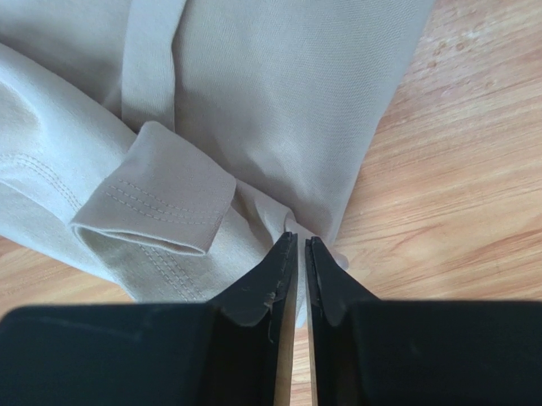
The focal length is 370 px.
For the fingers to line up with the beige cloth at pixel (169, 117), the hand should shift 5.8 centimeters left.
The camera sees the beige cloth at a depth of 15.9 centimeters.
